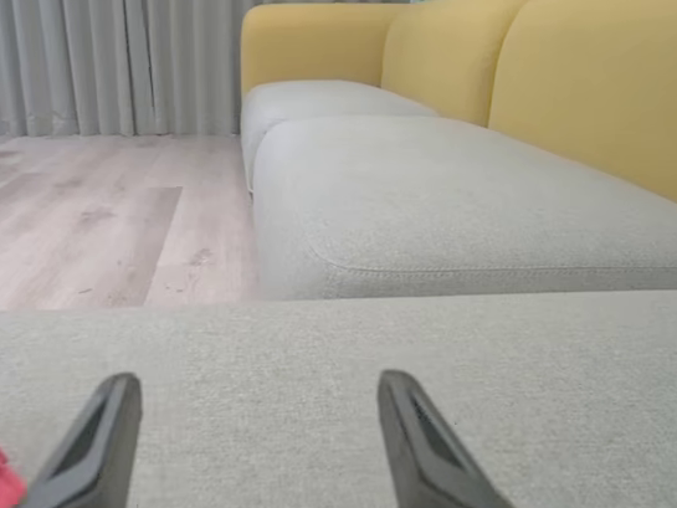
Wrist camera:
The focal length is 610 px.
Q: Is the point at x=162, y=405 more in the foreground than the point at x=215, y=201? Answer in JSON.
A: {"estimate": true}
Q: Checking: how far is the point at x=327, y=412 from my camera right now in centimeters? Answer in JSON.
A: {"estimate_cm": 29}
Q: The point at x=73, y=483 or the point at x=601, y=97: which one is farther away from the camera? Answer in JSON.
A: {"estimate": "point at x=601, y=97"}
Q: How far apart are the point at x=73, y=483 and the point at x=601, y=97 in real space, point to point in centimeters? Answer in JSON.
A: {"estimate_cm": 128}
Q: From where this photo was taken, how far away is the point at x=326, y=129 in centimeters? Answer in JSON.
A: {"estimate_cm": 133}
